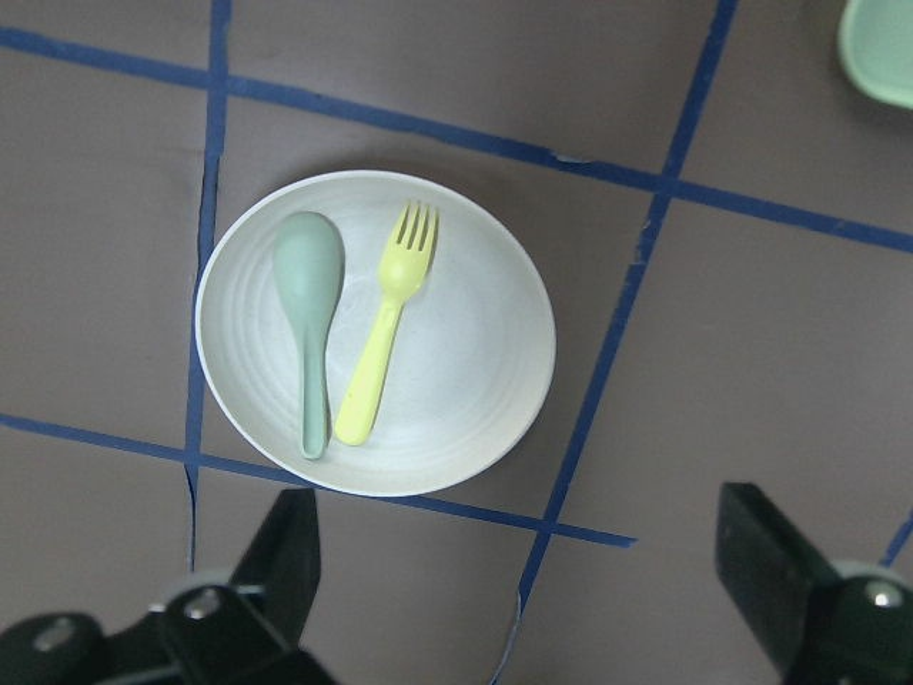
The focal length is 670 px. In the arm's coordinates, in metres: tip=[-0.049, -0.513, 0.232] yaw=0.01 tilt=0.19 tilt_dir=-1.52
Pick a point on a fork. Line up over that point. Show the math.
Fork: pixel (410, 243)
Spot straight below the gripper: (493, 249)
Offset right in the image: about -0.046 m
Offset up in the image: about 0.005 m
Image right, in the arm's axes = (cos(yaw), sin(yaw)) = (cos(0.01), sin(0.01)) = (1.000, 0.010)
Image up, in the arm's axes = (-sin(yaw), cos(yaw)) = (-0.010, 1.000)
Move = offset right * image right + offset up * image up = -0.046 * (1.000, 0.010) + 0.005 * (-0.010, 1.000) = (-0.046, 0.005) m
Target = tip + move = (-0.049, -0.513) + (-0.046, 0.005) = (-0.095, -0.508) m
Distance to move = sqrt((-0.046)^2 + 0.005^2) = 0.046 m
Lined up already (within 0.02 m)? 0.046 >= 0.02, so no
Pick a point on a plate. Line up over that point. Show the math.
Plate: pixel (474, 348)
Spot straight below the gripper: (493, 249)
Offset right in the image: about -0.012 m
Offset up in the image: about -0.064 m
Image right, in the arm's axes = (cos(yaw), sin(yaw)) = (cos(0.01), sin(0.01)) = (1.000, 0.010)
Image up, in the arm's axes = (-sin(yaw), cos(yaw)) = (-0.010, 1.000)
Move = offset right * image right + offset up * image up = -0.012 * (1.000, 0.010) + (-0.064) * (-0.010, 1.000) = (-0.011, -0.064) m
Target = tip + move = (-0.049, -0.513) + (-0.011, -0.064) = (-0.060, -0.577) m
Distance to move = sqrt((-0.011)^2 + (-0.064)^2) = 0.065 m
Lined up already (within 0.02 m)? 0.065 >= 0.02, so no
